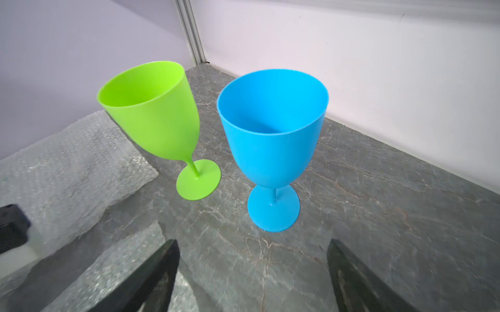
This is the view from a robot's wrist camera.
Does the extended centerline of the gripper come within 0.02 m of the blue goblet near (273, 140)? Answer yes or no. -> no
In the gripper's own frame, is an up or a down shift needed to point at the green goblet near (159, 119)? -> up
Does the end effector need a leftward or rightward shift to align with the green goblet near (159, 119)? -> left
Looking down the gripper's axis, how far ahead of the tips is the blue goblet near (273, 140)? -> 4 cm
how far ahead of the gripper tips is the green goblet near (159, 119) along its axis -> 9 cm
